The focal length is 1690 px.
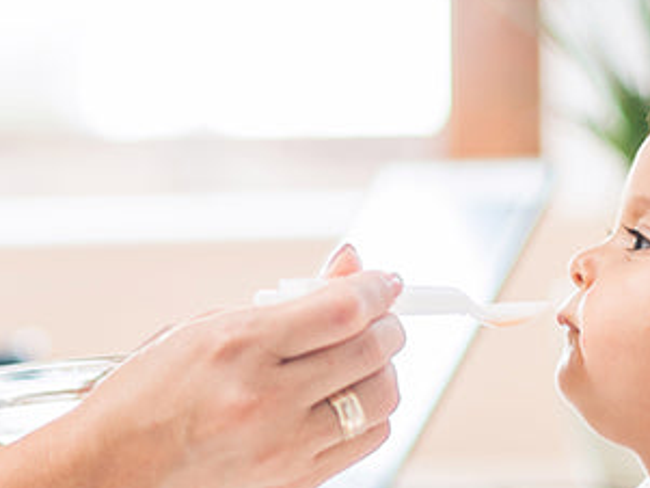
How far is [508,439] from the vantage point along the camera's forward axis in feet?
7.04

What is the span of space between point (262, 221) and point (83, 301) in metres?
0.30

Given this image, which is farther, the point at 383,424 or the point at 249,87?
the point at 249,87

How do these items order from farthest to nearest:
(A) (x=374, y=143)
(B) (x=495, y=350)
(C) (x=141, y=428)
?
(A) (x=374, y=143)
(B) (x=495, y=350)
(C) (x=141, y=428)

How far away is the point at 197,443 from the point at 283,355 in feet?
0.17

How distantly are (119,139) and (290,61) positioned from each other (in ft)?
0.90

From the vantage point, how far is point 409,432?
149cm

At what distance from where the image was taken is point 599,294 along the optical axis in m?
0.90

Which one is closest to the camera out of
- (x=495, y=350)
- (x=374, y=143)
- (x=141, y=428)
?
(x=141, y=428)

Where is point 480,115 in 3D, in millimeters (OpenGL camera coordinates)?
(215, 180, -2457)

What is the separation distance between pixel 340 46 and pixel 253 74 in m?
0.13

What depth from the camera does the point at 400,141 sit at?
8.27 feet

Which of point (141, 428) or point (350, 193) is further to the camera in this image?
point (350, 193)

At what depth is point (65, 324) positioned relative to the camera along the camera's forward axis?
2.17m

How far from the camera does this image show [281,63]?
8.26 ft

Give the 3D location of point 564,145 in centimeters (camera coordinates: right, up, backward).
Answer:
(32, 13, -235)

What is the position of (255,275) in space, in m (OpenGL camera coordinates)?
(-0.09, -0.04, -2.17)

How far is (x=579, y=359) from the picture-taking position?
92 cm

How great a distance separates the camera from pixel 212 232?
7.36 feet

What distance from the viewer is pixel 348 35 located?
98.5 inches

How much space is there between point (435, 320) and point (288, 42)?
1.30m

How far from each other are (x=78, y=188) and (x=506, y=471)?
0.86 metres

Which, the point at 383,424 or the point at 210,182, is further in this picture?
the point at 210,182
